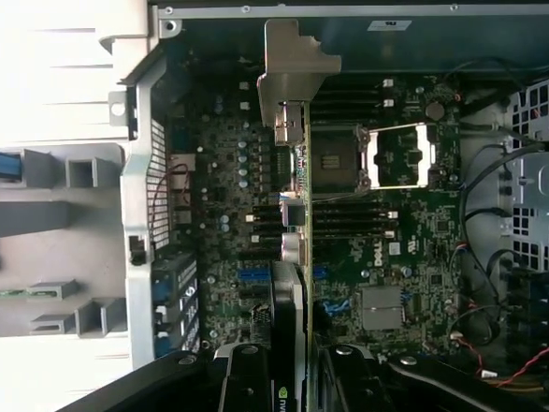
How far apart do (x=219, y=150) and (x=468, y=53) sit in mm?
256

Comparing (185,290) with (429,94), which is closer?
(185,290)

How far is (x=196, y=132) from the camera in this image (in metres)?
0.388

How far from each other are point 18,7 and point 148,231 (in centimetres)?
34.2

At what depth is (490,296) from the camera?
0.394 meters

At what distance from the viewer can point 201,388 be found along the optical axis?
0.312ft

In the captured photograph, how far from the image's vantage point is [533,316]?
12.95 inches

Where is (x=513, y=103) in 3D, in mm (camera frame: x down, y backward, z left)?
(-113, -405, -264)

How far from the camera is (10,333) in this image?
0.397 meters

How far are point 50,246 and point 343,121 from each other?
1.138ft

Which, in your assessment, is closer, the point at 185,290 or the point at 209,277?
the point at 185,290

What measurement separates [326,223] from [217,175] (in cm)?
12.6

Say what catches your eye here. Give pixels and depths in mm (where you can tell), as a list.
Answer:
- gpu (305, 170)
- silver bracket (293, 68): 128 mm

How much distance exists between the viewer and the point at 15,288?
0.397 m

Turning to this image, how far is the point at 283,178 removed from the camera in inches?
15.36

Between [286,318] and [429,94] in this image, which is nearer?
[286,318]

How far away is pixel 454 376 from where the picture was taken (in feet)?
0.298

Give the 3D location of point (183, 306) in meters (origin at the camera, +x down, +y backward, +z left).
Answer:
(0.087, -0.315, 0.078)
